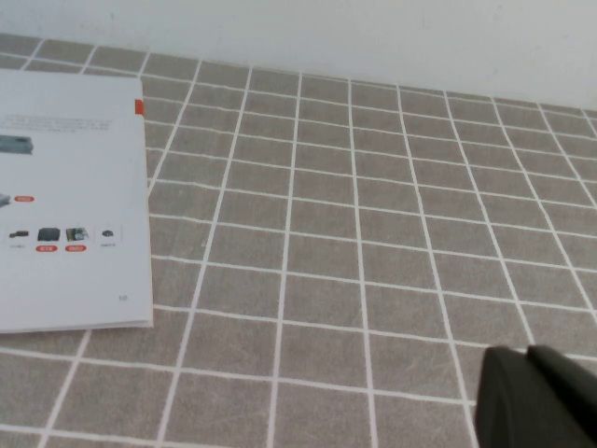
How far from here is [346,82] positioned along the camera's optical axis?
0.56m

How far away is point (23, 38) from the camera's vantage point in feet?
1.77

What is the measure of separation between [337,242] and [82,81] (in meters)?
0.28

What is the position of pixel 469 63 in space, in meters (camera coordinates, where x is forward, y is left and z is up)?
(0.555, -0.173, 0.172)

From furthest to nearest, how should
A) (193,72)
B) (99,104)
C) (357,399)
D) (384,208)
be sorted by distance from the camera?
(193,72)
(99,104)
(384,208)
(357,399)

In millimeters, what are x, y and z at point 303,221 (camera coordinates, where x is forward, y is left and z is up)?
(385, -7, 12)

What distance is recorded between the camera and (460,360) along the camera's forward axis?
0.31 meters

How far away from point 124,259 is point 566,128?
17.19 inches

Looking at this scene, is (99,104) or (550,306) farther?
(99,104)

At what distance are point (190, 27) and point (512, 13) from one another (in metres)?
0.30

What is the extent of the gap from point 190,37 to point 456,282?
0.35m

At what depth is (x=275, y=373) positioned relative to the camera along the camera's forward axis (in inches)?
11.28

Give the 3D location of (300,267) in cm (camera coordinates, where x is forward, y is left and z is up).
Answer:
(35.0, -0.4, -1.8)

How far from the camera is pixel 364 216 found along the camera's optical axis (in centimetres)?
39.9

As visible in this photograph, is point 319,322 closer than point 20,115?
Yes

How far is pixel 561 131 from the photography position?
0.54 m

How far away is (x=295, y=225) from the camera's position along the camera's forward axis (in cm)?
38.1

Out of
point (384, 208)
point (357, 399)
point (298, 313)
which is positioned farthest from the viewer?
point (384, 208)

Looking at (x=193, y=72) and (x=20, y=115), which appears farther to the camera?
(x=193, y=72)

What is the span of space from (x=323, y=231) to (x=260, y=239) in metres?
0.04

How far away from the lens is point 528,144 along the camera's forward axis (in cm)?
51.1

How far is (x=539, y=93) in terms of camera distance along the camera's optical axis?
57.5 cm

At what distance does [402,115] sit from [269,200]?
195mm
